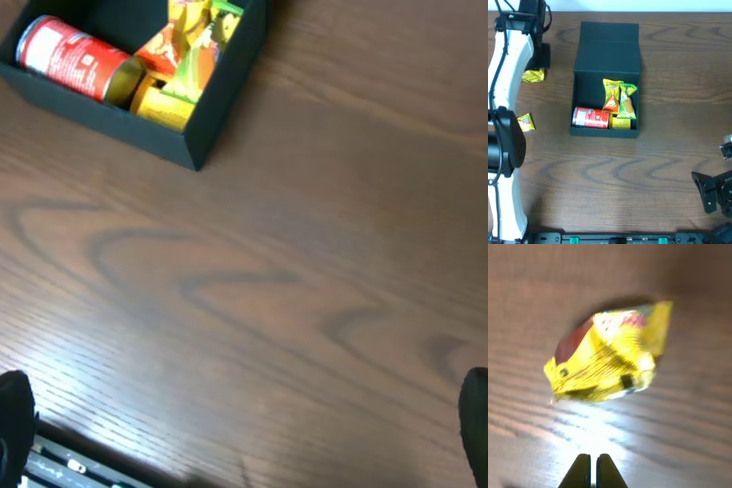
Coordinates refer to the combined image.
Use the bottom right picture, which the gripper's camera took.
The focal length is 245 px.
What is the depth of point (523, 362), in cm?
21.9
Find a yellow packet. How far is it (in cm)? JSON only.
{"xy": [608, 353], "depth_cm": 17.5}
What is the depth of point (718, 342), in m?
0.18
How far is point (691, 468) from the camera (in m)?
0.20
